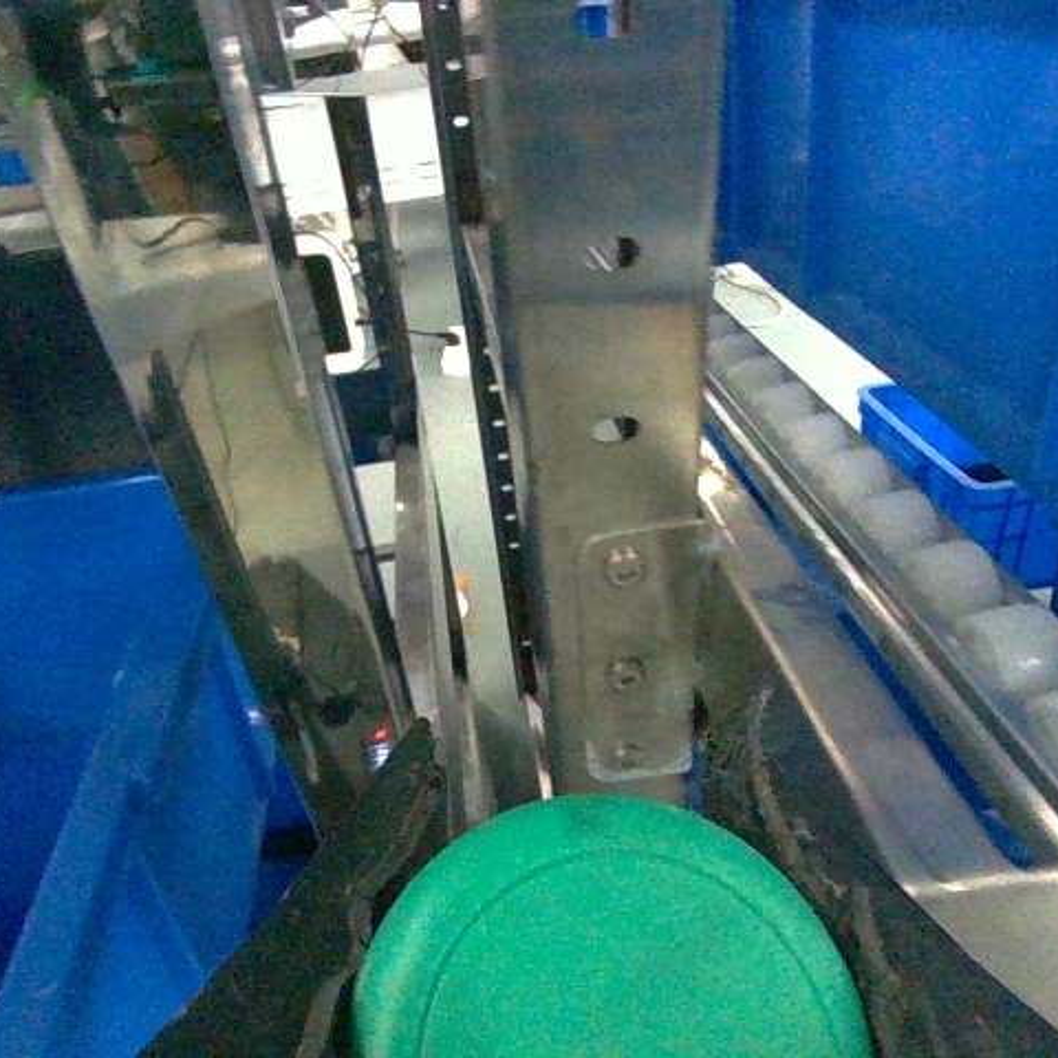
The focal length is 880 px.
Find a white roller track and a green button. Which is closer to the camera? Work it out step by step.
White roller track: at (966, 598), depth ≈ 31.3 cm
Green button: at (611, 937), depth ≈ 6.9 cm
Compare the depths: 6.9 < 31.3
Closer to the camera: green button
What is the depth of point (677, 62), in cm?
16.9
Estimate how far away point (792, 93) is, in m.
0.411
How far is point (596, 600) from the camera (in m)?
0.261
